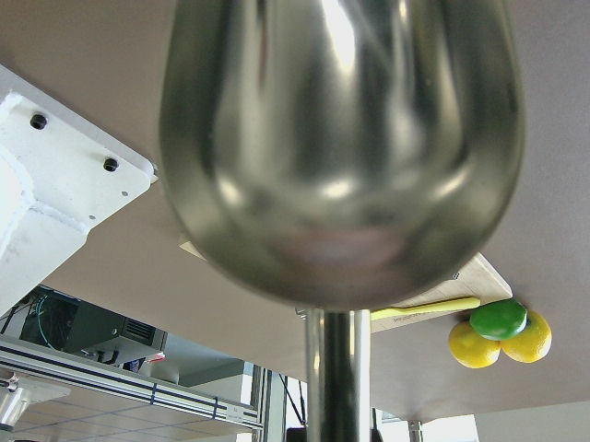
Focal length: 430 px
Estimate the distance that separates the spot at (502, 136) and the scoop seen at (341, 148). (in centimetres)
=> Roughly 11.9 centimetres.
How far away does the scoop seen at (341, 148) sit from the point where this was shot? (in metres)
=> Looks like 0.103 metres.
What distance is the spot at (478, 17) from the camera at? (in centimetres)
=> Estimated at 15.3 centimetres.
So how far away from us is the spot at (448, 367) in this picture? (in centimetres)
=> It's about 79.9 centimetres away.
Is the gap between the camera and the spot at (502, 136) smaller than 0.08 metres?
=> Nope
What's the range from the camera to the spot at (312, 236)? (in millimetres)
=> Close to 101 millimetres.
